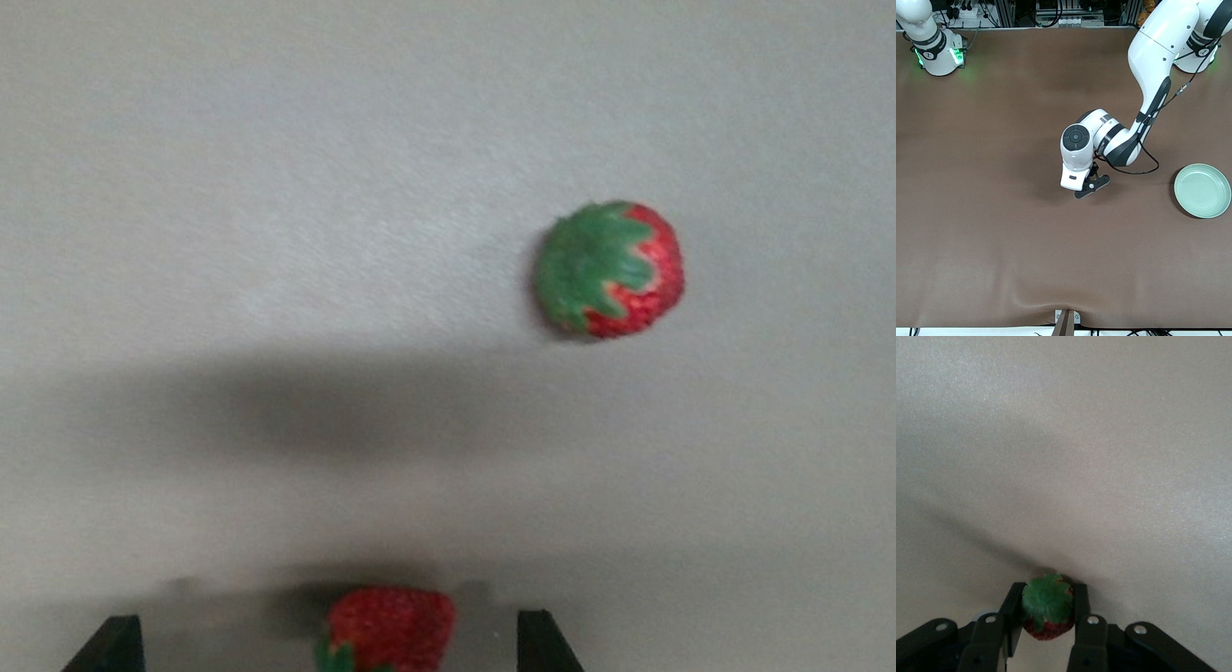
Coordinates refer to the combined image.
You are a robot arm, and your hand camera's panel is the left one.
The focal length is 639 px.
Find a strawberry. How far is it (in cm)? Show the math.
Position in the image: (387, 646)
Endpoints: (322, 632), (436, 670)
Apparent span = √((436 − 322)² + (670 − 632)²) = 120 px
Real span ≈ 3.0 cm
Distance = focal length × real span / apparent span = 639 × 3.0 / 120 = 16.0 cm
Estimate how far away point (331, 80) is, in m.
0.15
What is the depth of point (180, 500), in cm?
16.7
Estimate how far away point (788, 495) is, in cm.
16.2
